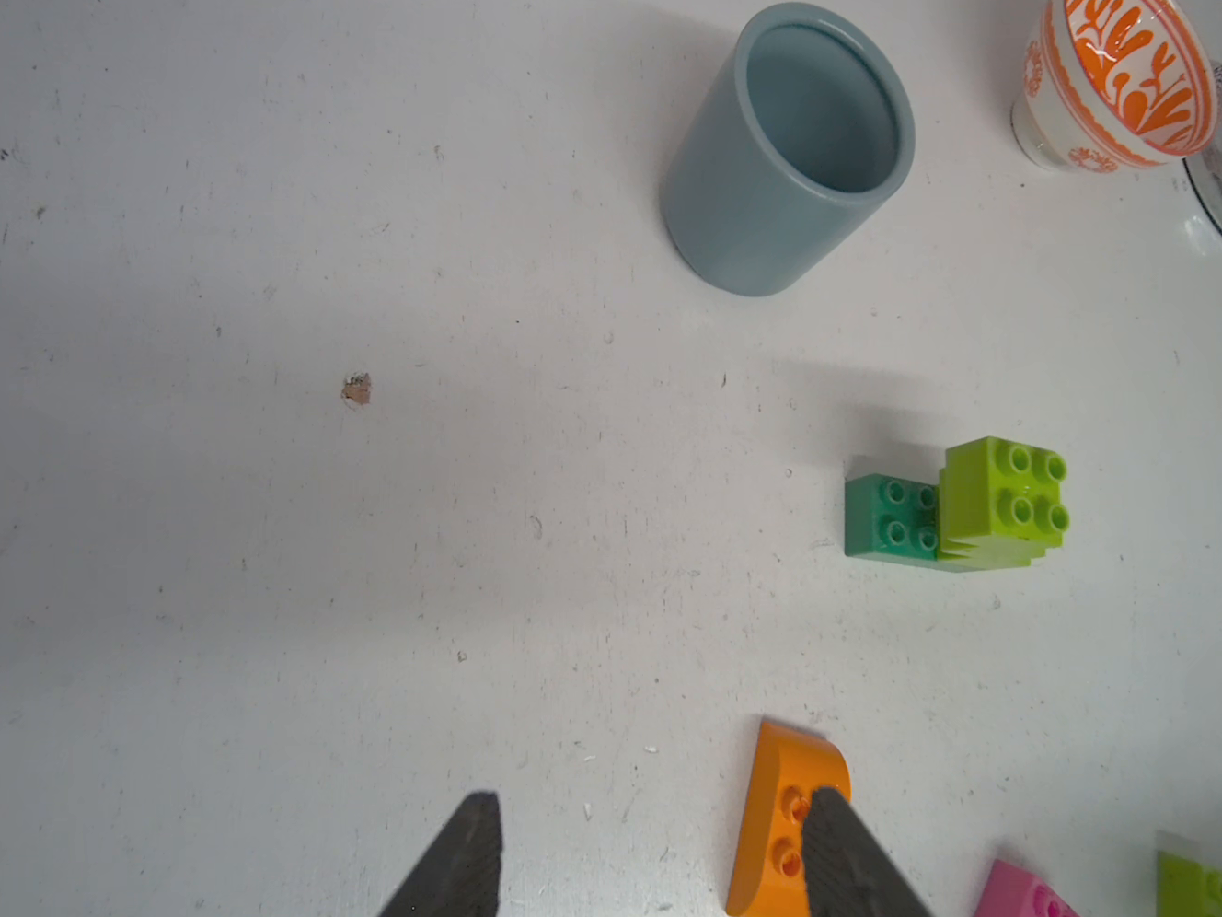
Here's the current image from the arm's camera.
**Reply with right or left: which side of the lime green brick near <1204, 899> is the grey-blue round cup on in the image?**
left

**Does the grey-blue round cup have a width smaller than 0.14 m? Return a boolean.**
true

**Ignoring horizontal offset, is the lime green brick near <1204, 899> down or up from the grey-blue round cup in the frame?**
down

